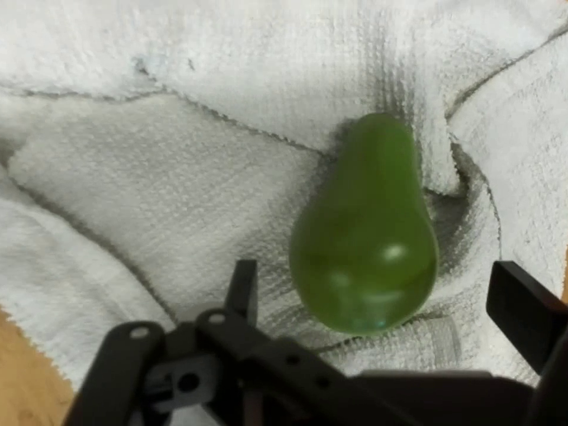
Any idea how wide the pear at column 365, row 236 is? Around 5.6 centimeters across.
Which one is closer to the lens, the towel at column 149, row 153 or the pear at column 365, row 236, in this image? It looks like the pear is nearer.
